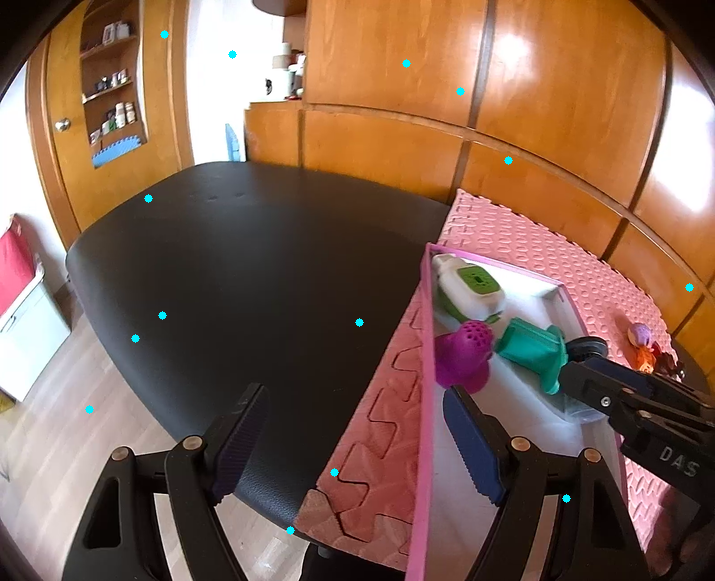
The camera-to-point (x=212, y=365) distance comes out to 21.6 cm.
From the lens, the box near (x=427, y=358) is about 18.3 cm away.
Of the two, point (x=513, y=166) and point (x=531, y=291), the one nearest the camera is point (x=531, y=291).
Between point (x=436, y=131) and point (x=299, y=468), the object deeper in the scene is point (x=436, y=131).
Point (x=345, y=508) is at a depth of 13.4 cm.
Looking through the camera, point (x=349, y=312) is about 26.3 cm away.
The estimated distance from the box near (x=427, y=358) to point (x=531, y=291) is 19.9 cm.
